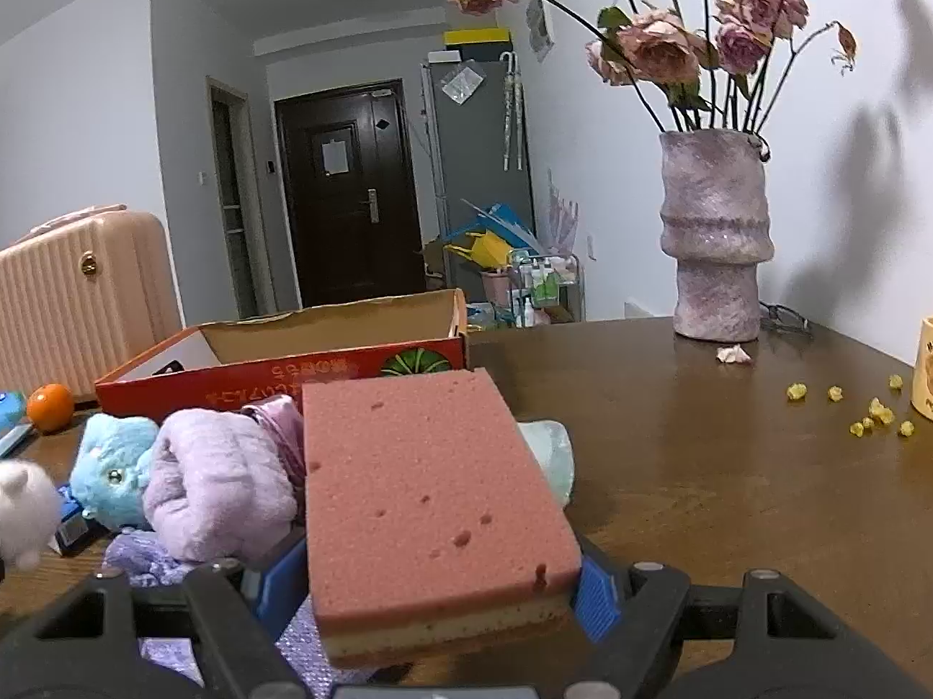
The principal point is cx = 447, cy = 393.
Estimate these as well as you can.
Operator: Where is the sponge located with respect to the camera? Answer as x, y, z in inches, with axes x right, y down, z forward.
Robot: (0.0, 0.9, 5.2)
